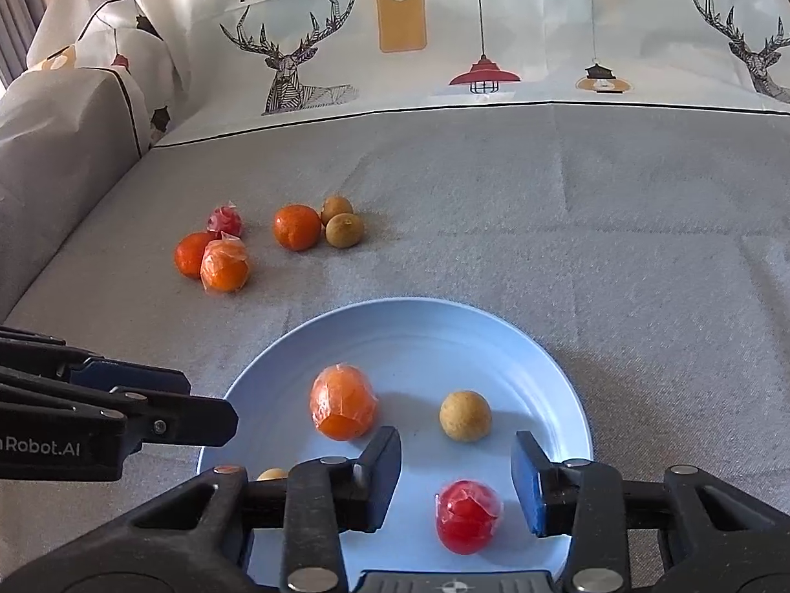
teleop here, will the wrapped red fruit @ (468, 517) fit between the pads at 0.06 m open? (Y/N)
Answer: Y.
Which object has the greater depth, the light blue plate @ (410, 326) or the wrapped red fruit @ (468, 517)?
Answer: light blue plate
